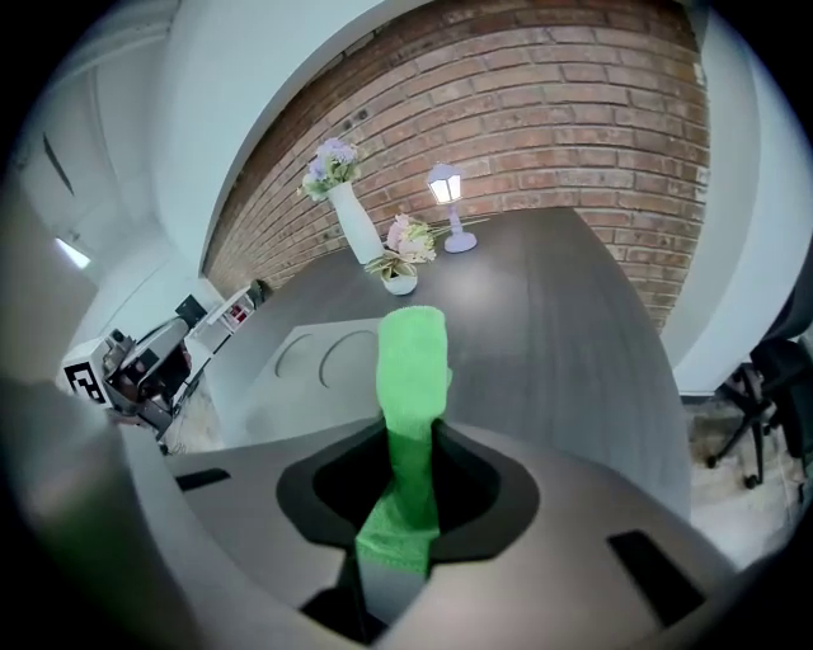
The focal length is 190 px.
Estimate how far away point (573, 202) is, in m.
0.397
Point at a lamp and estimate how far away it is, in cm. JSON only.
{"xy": [445, 177], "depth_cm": 30.7}
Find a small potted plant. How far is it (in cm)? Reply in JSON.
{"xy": [399, 276], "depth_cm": 31.7}
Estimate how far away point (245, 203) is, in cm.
90.2
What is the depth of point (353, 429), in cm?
8.3
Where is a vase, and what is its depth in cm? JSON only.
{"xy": [362, 238], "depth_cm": 51.9}
